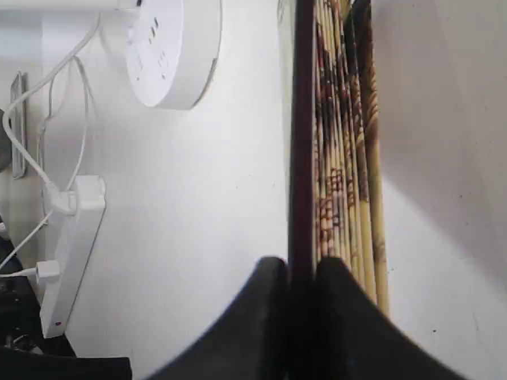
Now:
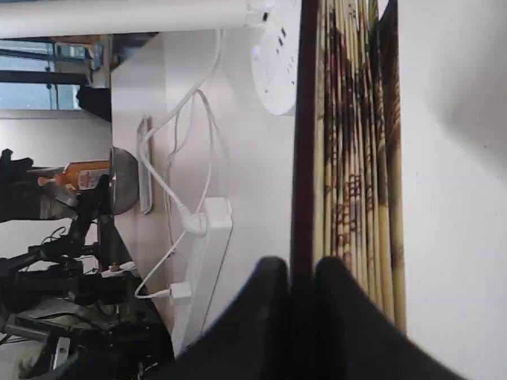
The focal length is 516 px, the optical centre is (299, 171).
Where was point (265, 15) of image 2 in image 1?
[139, 0]
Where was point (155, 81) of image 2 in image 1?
[31, 36]
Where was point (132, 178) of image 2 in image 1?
[4, 139]
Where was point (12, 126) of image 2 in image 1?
out of view
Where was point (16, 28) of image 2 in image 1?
out of view
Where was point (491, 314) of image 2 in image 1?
hidden
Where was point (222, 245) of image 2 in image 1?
[94, 226]
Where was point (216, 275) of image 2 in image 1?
[88, 255]
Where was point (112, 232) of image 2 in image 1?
out of view
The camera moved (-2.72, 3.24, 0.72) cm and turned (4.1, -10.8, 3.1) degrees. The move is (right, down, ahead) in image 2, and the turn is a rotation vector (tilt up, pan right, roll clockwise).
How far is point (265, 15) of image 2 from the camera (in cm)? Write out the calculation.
Match in image 1: (139, 0)
Lens distortion: small
Corrected for the turn = (139, 0) rotated by (-4.1, 10.8, -3.1) degrees = (236, 52)
Shift in y = 52 - 15 = 37 px
Pixels from centre = 52 - 171 = -119 px
Depth = (focal length * move down - pixels from centre * move ahead) / shift = (516 * 3.24 - (-119) * 0.72) / 37 = (1671.84 - (-85.68)) / 37 = 1757.52 / 37 = 47.5 cm
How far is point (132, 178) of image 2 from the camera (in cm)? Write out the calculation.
Match in image 1: (4, 139)
Lens distortion: small
Corrected for the turn = (4, 139) rotated by (-4.1, 10.8, -3.1) degrees = (122, 189)
Shift in y = 189 - 178 = 11 px
Pixels from centre = 189 - 171 = 18 px
Depth = (focal length * move down - pixels from centre * move ahead) / shift = (516 * 3.24 - 18 * 0.72) / 11 = (1671.84 - 12.96) / 11 = 1658.88 / 11 = 150.8 cm
